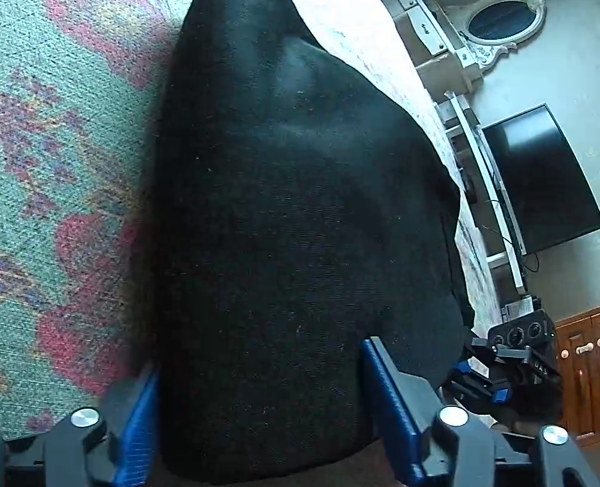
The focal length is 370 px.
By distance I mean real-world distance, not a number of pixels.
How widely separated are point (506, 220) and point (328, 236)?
1964mm

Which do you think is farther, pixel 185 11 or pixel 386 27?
pixel 386 27

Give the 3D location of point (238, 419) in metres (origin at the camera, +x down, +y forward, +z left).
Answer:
(0.047, 0.090, 0.016)

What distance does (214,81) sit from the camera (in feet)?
0.396

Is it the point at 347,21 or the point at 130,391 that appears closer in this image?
the point at 130,391

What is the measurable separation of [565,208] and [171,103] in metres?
2.033

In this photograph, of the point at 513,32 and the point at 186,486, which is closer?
the point at 186,486

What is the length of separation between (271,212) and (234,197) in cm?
1.4

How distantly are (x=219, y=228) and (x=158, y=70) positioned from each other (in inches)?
2.95

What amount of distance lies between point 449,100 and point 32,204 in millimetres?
2459

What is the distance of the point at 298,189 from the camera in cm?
13.1

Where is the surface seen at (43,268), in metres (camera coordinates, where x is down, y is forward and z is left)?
(0.006, 0.073, 0.061)

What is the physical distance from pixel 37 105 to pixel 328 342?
0.380 ft

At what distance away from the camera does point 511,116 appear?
6.177 feet

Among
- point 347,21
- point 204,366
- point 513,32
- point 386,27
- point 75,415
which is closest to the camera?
point 75,415

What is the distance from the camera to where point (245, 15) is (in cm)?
14.5

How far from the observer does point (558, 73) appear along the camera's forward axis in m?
1.884

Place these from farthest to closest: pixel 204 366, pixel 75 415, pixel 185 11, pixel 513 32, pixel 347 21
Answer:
pixel 513 32 → pixel 347 21 → pixel 185 11 → pixel 204 366 → pixel 75 415

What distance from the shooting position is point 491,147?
1923mm

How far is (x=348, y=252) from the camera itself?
0.140 meters

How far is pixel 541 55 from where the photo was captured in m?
1.976

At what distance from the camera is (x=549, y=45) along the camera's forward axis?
1942 mm

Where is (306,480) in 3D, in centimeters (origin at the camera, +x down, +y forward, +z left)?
(8.9, 11.9, -0.4)
